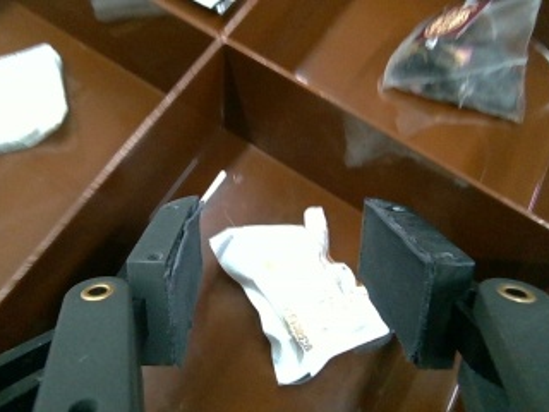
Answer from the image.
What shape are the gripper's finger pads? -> They are blocky and roughly rectangular.
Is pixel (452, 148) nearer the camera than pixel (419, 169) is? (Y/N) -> N.
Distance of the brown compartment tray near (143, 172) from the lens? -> 105 mm.
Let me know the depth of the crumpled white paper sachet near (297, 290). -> 116 mm.
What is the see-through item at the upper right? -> A plastic pouch with dark contents
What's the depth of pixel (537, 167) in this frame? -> 160 mm.
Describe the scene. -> A gripper with two dark, padded fingers reaches into a glossy brown box split into compartments. A crumpled white packet lies between the fingers, with another white item in the compartment to the left. A clear bag with dark contents sits in a compartment at the upper right.
